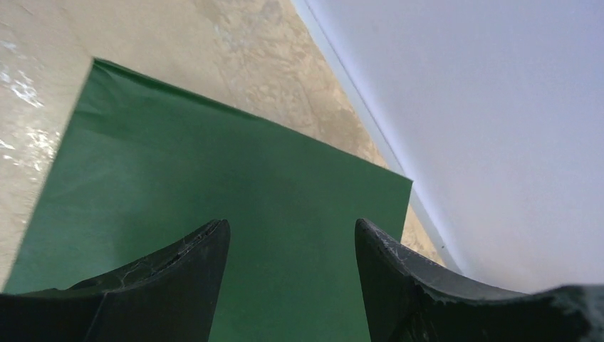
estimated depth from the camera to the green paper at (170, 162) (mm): 229
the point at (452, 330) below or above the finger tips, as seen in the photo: below
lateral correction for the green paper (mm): left 94
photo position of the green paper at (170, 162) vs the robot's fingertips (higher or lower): higher
